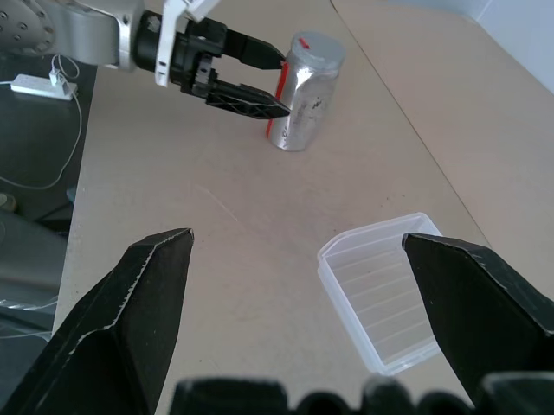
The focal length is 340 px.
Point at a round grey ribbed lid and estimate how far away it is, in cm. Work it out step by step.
Location: (318, 51)
Endpoints: (292, 42), (343, 59)
Apparent size = √((343 - 292)² + (59 - 42)²) = 54 px
Physical size ≈ 4.8 cm
Depth = focal length × physical size / apparent size = 340 × 4.8 / 54 = 30.2 cm
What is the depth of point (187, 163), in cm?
34.2
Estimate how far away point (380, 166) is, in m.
0.41
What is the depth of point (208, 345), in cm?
24.7
